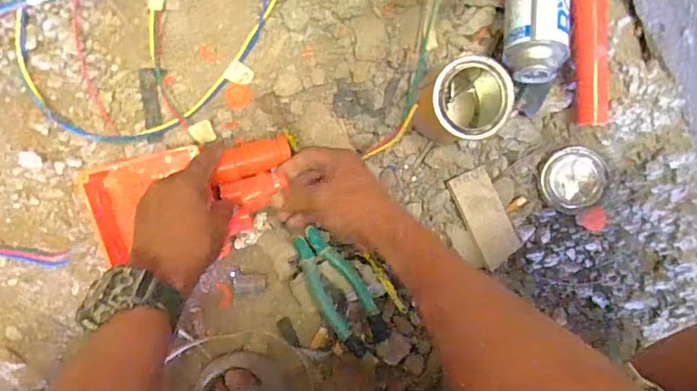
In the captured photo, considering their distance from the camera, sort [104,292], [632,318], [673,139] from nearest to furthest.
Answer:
1. [104,292]
2. [673,139]
3. [632,318]

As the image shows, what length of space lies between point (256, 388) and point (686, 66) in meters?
0.603

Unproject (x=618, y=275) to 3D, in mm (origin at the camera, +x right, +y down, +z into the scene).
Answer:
(327, 98, 574)

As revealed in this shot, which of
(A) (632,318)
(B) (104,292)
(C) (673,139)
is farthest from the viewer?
(A) (632,318)

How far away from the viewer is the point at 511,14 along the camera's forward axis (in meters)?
0.506

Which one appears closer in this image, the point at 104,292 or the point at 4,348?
the point at 104,292

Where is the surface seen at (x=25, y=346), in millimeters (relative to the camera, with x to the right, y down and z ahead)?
(-363, 170, 532)

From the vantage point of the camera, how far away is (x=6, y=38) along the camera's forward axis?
0.525 meters

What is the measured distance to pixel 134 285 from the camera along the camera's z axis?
0.350 metres

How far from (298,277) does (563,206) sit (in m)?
0.332

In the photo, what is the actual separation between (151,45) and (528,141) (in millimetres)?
460

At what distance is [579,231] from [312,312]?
340 millimetres

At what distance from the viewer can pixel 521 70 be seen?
1.688 ft

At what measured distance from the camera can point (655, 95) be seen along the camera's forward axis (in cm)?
52.3

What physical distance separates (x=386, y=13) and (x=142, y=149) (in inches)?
12.93

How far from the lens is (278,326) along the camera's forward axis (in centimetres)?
58.0

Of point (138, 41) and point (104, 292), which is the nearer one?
point (104, 292)

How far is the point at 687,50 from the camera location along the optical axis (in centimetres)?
48.7

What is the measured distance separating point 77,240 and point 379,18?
439 millimetres

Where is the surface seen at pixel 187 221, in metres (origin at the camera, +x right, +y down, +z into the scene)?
(-0.141, 0.023, 0.414)

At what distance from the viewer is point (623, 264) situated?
57.1 centimetres

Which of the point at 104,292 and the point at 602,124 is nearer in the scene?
the point at 104,292

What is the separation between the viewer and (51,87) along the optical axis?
0.533 m
